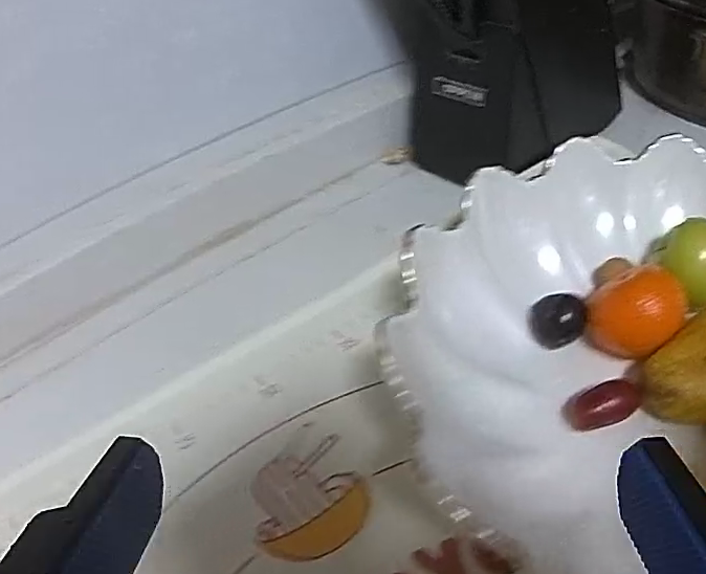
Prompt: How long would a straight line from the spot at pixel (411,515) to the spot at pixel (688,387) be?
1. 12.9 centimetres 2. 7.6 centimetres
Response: 1

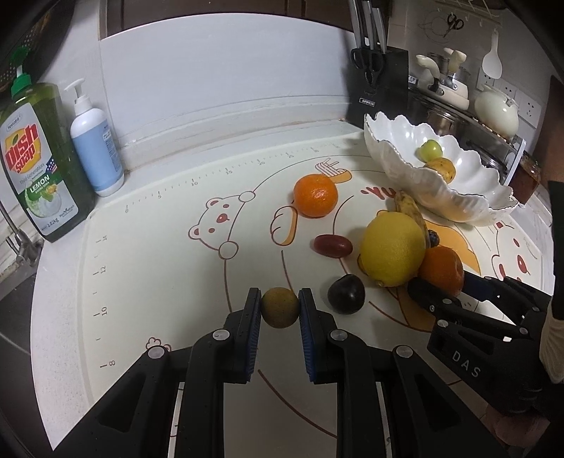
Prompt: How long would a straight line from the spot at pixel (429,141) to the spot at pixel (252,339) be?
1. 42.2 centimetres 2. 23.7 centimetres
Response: 1

